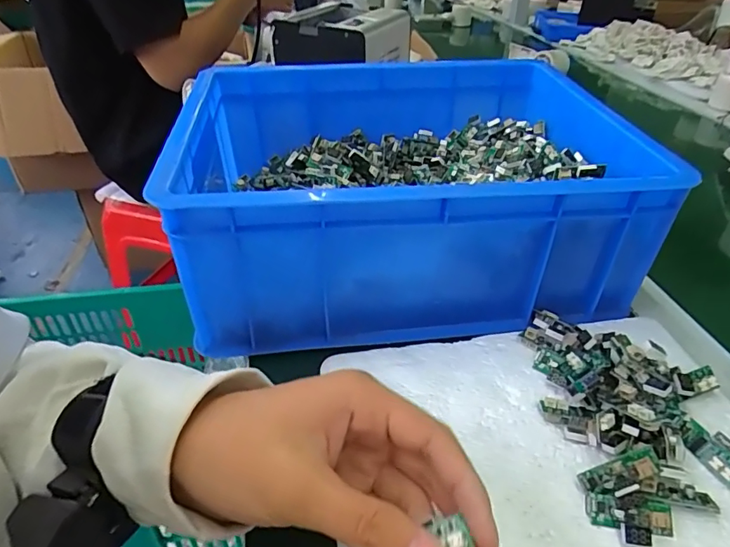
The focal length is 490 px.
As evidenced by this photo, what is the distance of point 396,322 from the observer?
0.358 meters

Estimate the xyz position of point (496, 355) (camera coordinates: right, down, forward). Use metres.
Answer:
(0.090, 0.055, 0.331)

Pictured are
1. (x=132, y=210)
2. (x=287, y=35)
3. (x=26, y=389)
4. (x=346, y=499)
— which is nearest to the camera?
(x=346, y=499)

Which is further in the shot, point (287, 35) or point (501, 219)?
point (287, 35)

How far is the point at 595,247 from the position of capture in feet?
1.111

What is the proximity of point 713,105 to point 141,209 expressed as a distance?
108.9cm

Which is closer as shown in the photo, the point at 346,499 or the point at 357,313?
the point at 346,499

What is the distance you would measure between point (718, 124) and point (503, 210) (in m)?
0.713

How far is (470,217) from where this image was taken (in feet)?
0.973

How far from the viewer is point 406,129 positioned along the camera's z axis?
500mm

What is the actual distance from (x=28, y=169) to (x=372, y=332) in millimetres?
1247

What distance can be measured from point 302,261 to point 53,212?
5.701ft

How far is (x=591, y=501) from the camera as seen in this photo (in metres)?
0.242

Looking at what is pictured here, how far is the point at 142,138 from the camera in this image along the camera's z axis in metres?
0.836

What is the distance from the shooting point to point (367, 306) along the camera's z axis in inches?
13.54

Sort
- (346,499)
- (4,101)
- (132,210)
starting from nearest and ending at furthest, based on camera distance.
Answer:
1. (346,499)
2. (132,210)
3. (4,101)

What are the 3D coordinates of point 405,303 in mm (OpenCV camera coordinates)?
(29, 21, 350)

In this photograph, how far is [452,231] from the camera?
0.304 m

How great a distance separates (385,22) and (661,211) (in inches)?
15.92

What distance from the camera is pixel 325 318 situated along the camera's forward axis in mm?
344

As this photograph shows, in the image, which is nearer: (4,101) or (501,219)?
(501,219)

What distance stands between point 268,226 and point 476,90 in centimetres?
29.5

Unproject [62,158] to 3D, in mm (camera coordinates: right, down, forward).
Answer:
(-738, -282, 1243)
